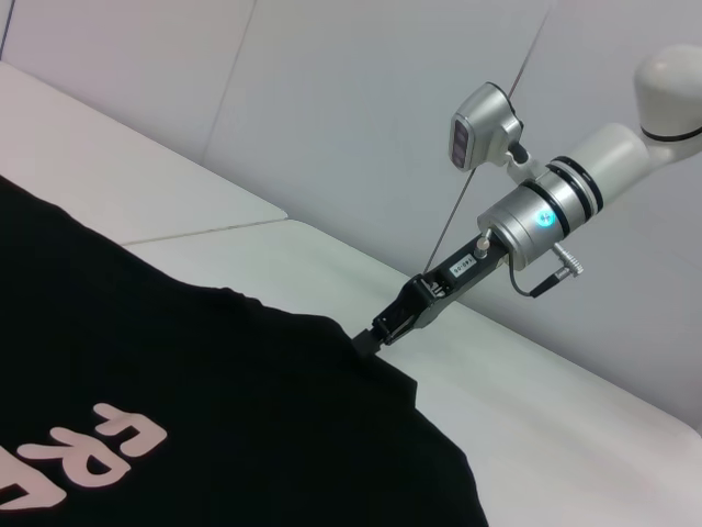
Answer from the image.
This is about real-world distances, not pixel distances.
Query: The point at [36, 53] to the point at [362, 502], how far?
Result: ~92 cm
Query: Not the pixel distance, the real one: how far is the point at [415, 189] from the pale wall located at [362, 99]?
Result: ~14 cm
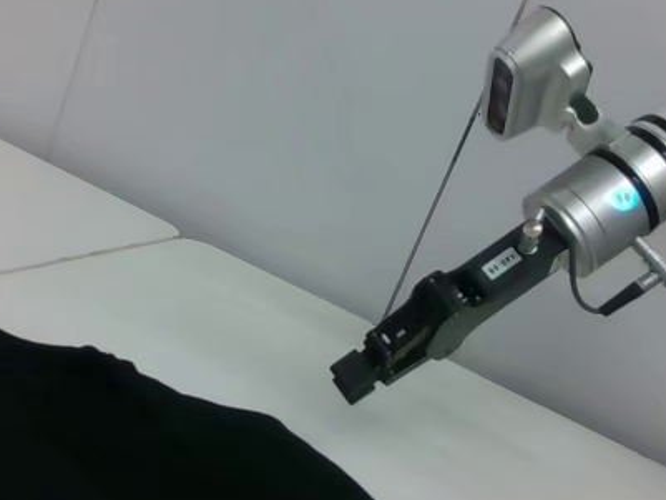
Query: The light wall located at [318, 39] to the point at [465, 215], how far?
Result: ~20 cm
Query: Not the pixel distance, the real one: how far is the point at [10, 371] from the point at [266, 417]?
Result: ~14 cm
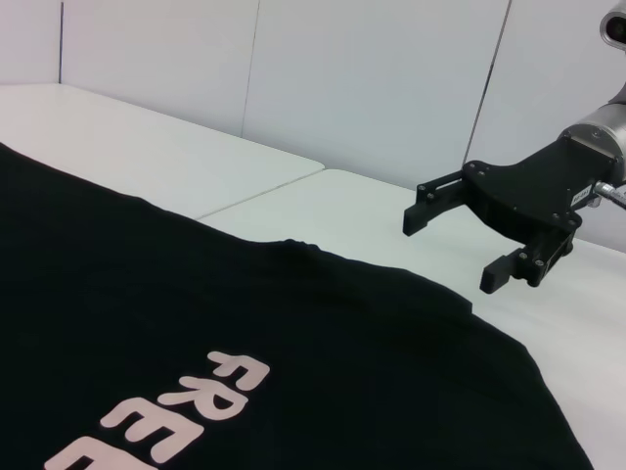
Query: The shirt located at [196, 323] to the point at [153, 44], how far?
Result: ~71 cm
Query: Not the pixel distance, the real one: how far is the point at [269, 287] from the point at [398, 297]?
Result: ~11 cm
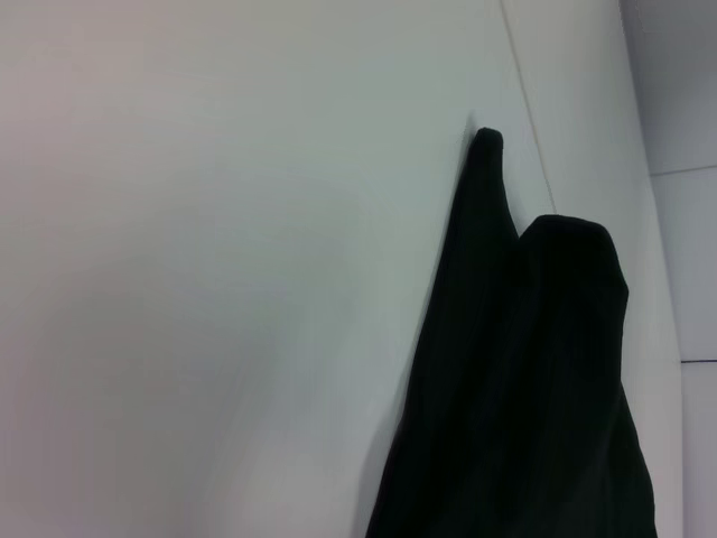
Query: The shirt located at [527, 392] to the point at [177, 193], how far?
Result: ~19 cm
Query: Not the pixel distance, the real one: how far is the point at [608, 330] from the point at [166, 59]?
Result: ~23 cm
